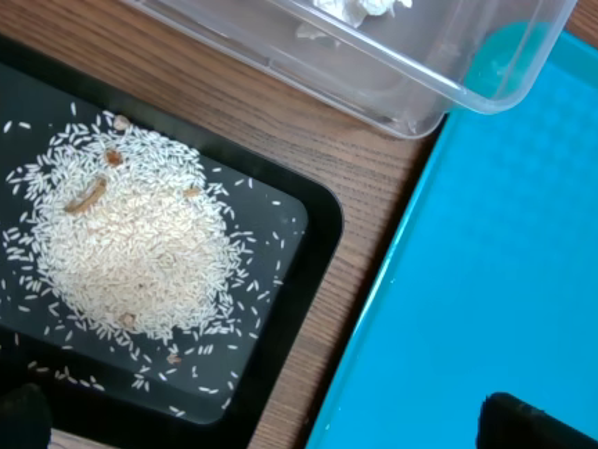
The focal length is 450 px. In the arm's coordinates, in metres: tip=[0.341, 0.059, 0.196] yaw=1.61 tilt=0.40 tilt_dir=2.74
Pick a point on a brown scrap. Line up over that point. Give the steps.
Brown scrap: pixel (78, 205)
Going straight down, the gripper lands at: (209, 273)
Offset right in the picture ≈ -0.079 m
Offset up in the picture ≈ 0.043 m
Picture right, in the arm's axes = (cos(yaw), sin(yaw)) = (cos(1.61), sin(1.61)) = (-0.039, 0.999)
Picture up, in the arm's axes = (-sin(yaw), cos(yaw)) = (-0.999, -0.039)
Move = offset right · picture right + offset up · picture up = -0.079 · (-0.039, 0.999) + 0.043 · (-0.999, -0.039) = (-0.040, -0.081) m
Target = tip + move = (0.341, 0.059) + (-0.040, -0.081) = (0.301, -0.022) m
Length of the move = √((-0.040)² + (-0.081)²) = 0.090 m
Lined up already (within 0.02 m)? 0.090 ≥ 0.02, so no
